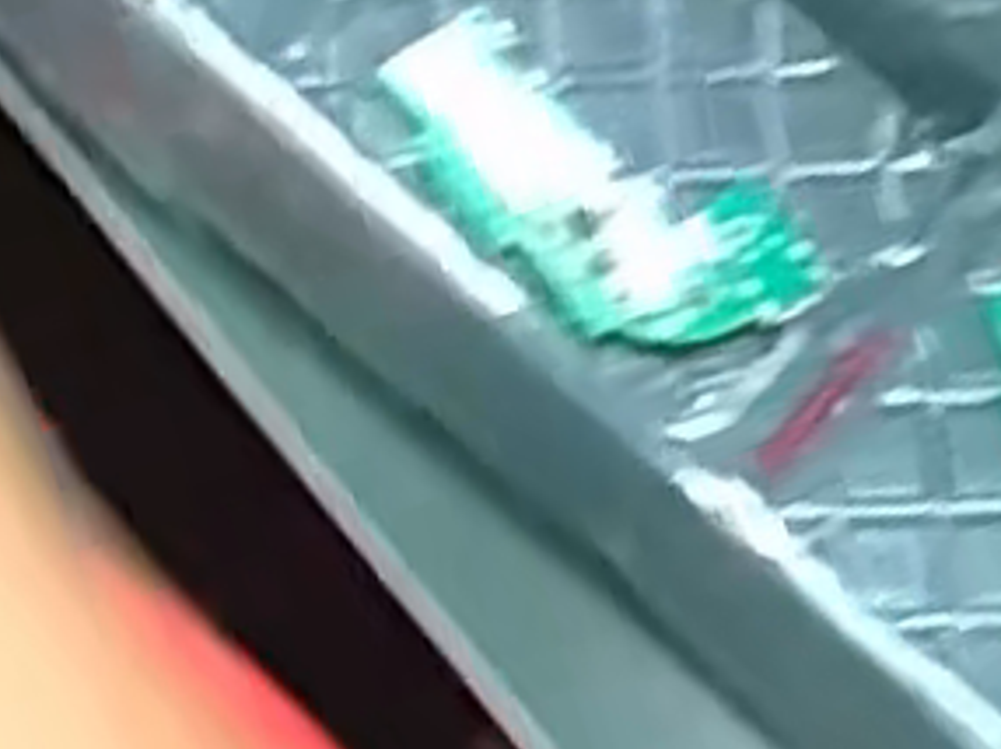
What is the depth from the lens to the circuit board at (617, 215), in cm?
31.8
